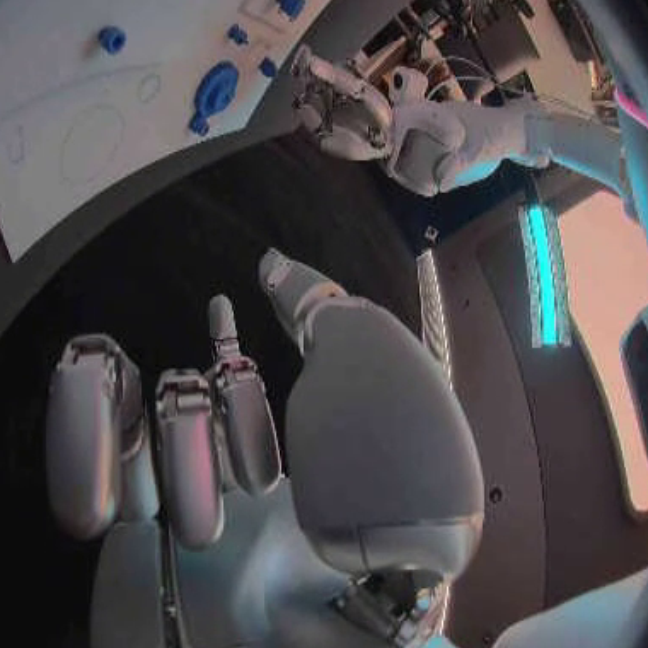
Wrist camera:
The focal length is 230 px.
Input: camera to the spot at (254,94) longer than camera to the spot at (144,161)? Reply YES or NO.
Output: YES
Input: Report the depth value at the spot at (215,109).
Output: 20.5 centimeters
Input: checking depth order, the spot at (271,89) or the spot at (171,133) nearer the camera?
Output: the spot at (171,133)
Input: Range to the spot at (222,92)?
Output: 19.5 centimeters
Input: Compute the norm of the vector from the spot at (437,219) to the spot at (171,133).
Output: 289.2 centimeters
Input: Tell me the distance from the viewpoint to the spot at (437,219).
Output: 251.1 centimeters
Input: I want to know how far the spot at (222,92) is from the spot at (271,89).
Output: 18.3 centimeters
